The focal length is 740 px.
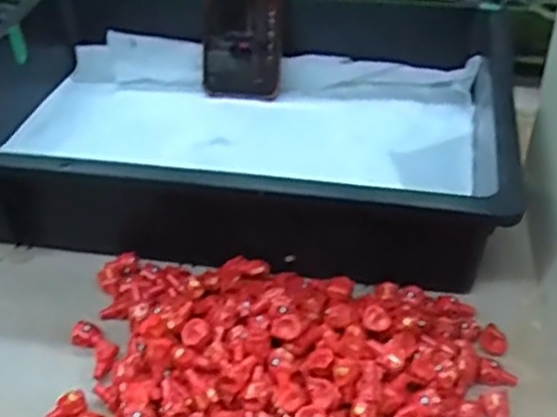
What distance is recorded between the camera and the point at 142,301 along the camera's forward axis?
19.71 inches

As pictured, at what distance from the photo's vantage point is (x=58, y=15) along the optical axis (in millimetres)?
749

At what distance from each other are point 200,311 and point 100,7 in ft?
1.44

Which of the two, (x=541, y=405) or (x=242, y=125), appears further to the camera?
(x=242, y=125)

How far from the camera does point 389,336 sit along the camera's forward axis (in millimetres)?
459

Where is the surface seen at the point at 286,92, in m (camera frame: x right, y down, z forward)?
(0.008, -0.113, 0.724)

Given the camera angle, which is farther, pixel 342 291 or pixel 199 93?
pixel 199 93

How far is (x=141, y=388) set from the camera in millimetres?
436

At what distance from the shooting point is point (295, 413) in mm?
409

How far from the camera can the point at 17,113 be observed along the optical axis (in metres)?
0.69

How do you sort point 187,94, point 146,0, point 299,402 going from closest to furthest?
point 299,402 < point 187,94 < point 146,0

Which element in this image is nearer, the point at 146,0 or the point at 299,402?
the point at 299,402

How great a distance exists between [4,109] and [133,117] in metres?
0.11

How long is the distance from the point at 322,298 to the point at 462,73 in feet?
1.05

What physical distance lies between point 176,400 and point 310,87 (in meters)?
0.38

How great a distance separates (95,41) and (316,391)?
503 mm

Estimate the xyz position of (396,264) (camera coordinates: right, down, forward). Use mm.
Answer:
(84, 40, 520)

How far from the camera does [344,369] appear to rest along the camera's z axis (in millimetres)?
424

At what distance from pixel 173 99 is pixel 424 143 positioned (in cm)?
24.5

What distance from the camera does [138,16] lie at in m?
0.83

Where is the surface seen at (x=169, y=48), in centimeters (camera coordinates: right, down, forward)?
(-10.8, -15.9, 74.5)

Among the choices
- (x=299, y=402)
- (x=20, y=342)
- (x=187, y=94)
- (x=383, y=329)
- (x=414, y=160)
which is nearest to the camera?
(x=299, y=402)

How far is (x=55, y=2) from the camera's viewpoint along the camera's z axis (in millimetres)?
741
